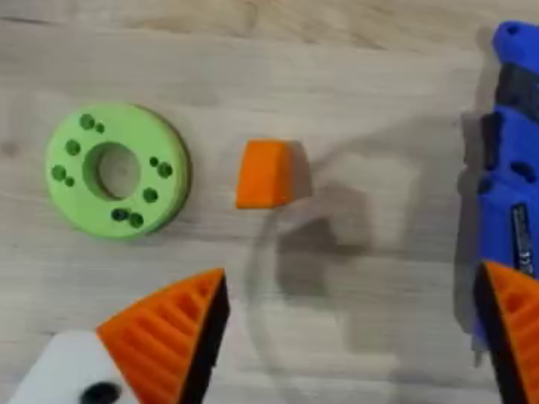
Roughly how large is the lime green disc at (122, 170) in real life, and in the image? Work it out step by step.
Physical size ≈ 9.2 cm
Edges: (46, 170), (188, 170)
Apparent size = 188 - 46 = 142 px
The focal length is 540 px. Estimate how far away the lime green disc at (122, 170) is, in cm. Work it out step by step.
Depth = focal length × physical size / apparent size = 540 × 9.2 / 142 = 35.0 cm
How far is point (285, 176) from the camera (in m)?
0.33
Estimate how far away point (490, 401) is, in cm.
38.3
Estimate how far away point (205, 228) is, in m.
0.37
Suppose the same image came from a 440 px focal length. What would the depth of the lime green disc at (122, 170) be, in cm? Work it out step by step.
Depth = focal length × physical size / apparent size = 440 × 9.2 / 142 = 28.5 cm
